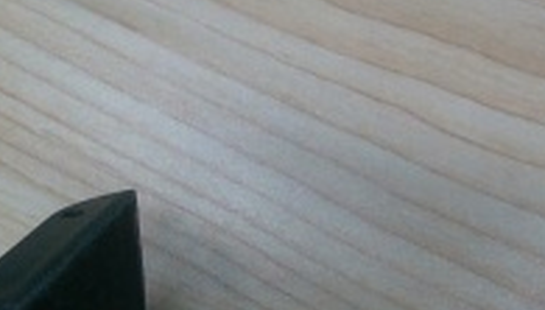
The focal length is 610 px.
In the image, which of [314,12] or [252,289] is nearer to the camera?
[252,289]

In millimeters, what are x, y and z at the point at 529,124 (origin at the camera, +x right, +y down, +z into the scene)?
(51, -6, 117)

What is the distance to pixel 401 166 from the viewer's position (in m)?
0.115

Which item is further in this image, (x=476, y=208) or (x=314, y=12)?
(x=314, y=12)

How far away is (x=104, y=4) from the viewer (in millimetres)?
142

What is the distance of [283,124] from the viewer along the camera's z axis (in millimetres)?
122

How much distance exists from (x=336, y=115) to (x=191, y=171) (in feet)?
0.100

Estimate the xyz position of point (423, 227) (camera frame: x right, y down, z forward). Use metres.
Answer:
(0.028, 0.013, 0.108)

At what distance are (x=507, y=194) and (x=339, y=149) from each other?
33mm

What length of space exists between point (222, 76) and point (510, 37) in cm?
6.2

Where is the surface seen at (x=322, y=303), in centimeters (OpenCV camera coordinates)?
(0.9, 2.6, 10.3)

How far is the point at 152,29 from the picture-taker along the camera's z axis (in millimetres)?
138

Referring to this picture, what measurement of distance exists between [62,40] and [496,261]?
0.331 ft

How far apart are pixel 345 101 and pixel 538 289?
0.052 m

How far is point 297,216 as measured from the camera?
11.2cm

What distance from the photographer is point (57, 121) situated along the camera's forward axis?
0.416 feet

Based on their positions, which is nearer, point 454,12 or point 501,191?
point 501,191

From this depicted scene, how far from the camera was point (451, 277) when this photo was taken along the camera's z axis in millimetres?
103

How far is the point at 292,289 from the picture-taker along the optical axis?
4.12 inches

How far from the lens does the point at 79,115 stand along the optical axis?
0.417 ft
